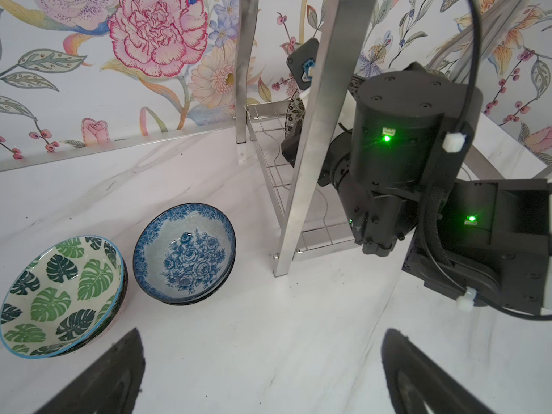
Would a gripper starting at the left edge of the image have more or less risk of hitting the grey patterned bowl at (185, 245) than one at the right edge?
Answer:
more
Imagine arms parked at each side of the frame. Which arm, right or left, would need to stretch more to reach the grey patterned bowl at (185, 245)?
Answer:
right
